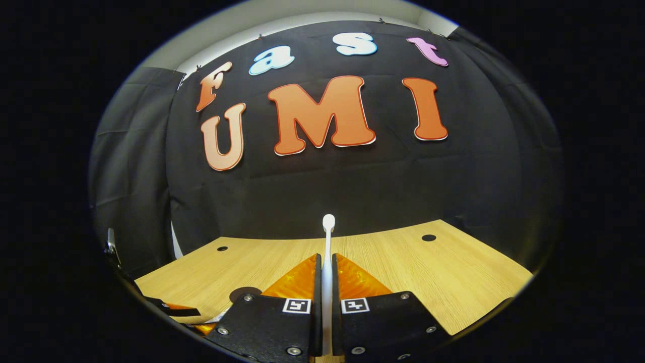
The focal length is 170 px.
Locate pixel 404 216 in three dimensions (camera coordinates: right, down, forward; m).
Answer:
(0.313, 0.132, 0.557)

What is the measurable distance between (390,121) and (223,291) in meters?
0.769

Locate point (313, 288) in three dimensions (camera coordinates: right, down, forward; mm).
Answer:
(-7, 74, 82)

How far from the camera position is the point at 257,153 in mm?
548

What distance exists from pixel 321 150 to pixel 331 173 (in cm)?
9.2

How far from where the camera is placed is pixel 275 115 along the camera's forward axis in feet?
1.655

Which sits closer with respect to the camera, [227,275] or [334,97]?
[227,275]

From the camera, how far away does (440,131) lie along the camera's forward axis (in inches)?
17.70

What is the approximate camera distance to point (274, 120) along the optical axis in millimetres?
509

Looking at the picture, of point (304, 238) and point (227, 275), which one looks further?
point (304, 238)

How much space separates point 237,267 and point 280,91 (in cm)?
70.4

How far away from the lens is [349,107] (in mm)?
472

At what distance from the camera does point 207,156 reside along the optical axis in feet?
1.858

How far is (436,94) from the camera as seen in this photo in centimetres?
40.7

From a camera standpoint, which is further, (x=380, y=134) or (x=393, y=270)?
(x=380, y=134)

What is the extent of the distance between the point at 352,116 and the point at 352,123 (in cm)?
3.0

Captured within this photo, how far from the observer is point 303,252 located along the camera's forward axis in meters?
0.497
